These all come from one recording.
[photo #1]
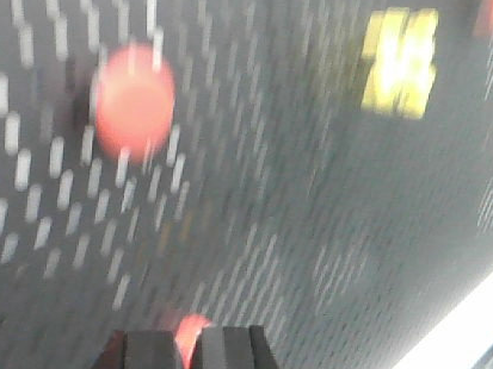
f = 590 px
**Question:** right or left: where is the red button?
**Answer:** left

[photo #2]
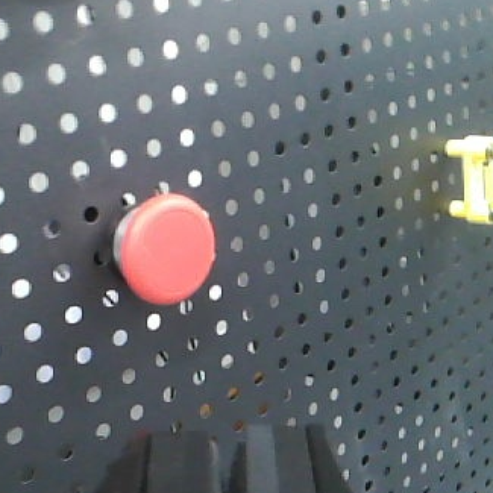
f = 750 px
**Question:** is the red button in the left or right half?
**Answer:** left

